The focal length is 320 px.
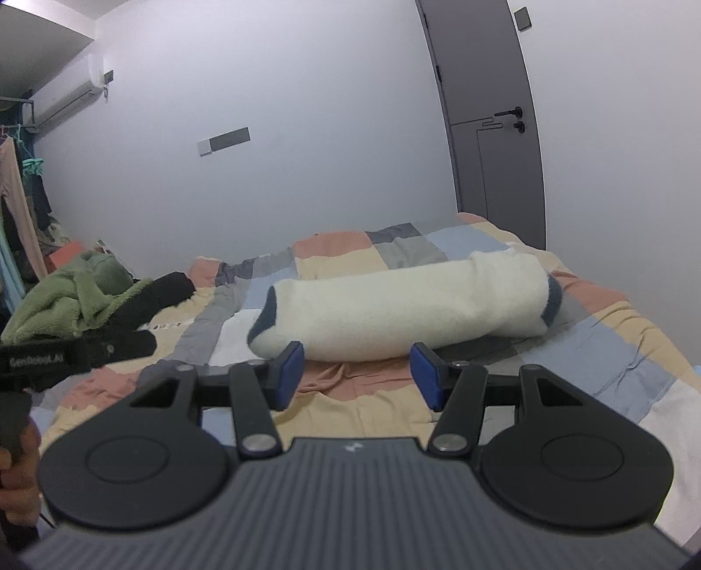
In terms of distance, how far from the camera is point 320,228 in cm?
214.4

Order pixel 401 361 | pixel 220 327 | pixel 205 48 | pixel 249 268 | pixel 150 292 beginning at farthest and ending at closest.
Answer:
pixel 205 48 → pixel 249 268 → pixel 150 292 → pixel 220 327 → pixel 401 361

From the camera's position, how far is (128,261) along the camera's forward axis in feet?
6.535

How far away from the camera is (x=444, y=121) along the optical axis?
2.020 m

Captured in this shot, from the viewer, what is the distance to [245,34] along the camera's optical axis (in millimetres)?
1650

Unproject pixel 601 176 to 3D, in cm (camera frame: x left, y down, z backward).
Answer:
(-84.4, -32.5, -84.7)

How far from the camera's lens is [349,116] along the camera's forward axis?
1.938 metres

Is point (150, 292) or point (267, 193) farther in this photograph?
point (267, 193)

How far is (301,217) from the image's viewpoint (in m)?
2.103

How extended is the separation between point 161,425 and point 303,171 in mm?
2092

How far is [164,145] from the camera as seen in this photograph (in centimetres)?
180.1

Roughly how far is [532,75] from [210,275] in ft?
4.903

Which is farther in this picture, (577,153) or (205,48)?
(205,48)

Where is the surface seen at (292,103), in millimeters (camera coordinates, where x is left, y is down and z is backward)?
(408, -1072, -1863)

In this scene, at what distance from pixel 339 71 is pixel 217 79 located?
815mm

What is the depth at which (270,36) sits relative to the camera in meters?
1.685

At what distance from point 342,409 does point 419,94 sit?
2.115m

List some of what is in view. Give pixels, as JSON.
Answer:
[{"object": "green fleece garment", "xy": [75, 294]}]
